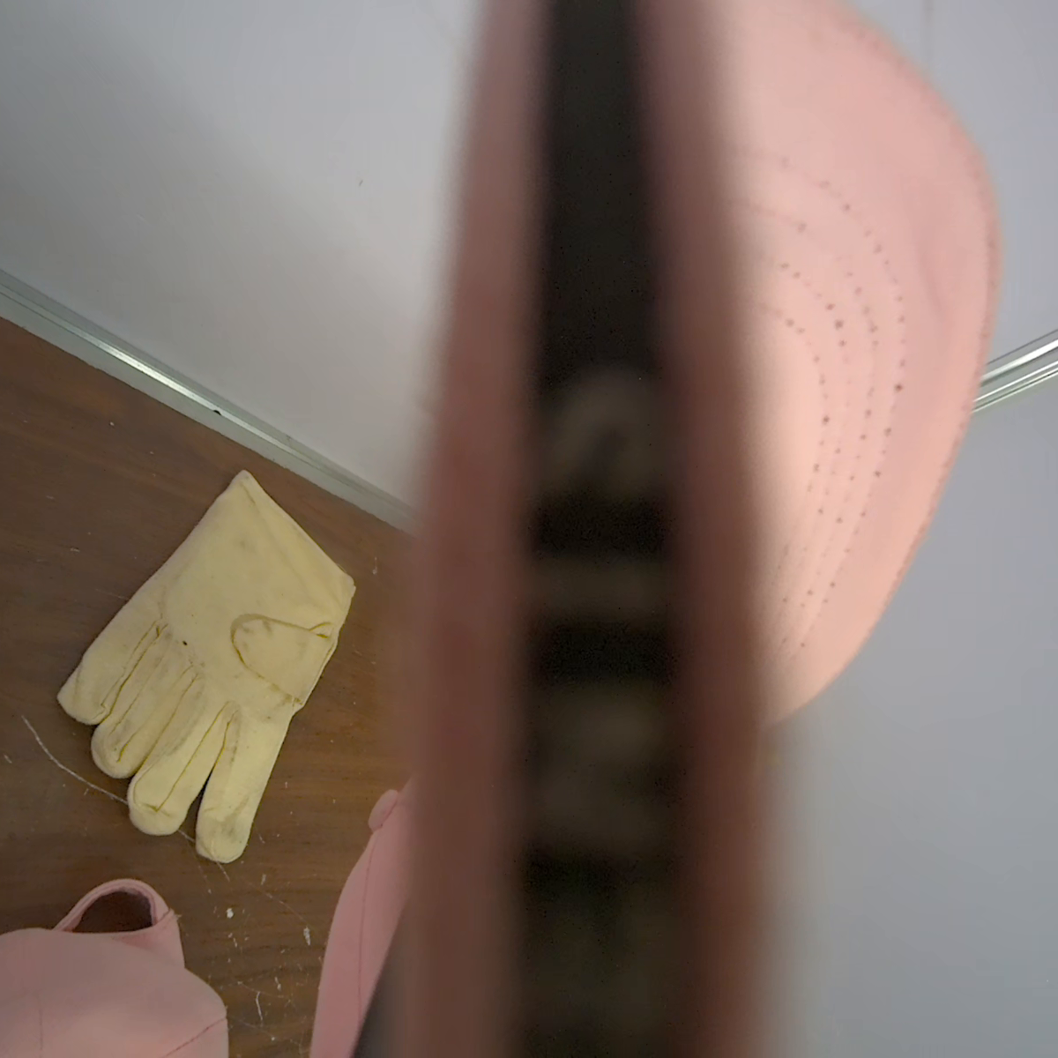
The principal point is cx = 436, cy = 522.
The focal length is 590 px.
Where in 3D space is the cream glove, relative to the camera? Use the camera axes x right, y down, z forward and give the answer in cm.
[-15.5, 5.9, 37.7]
